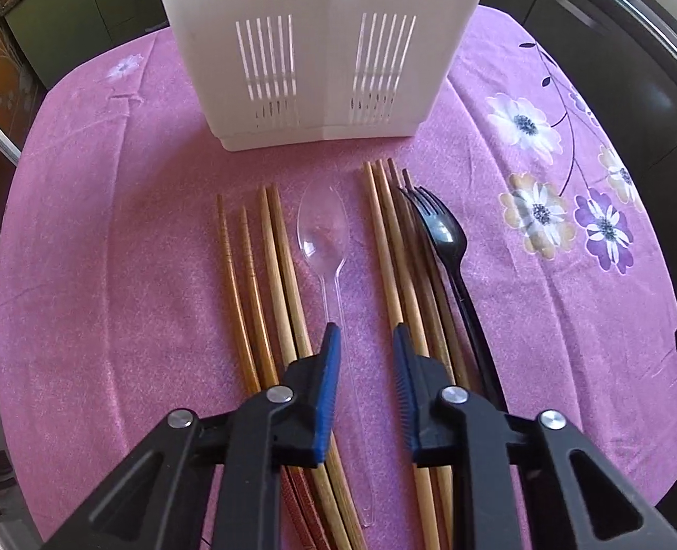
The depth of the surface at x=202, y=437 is 0.072 metres.
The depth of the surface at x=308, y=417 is 0.077 metres.
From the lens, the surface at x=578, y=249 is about 0.181 metres away.
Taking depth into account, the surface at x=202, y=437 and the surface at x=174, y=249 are 0.130 metres apart.
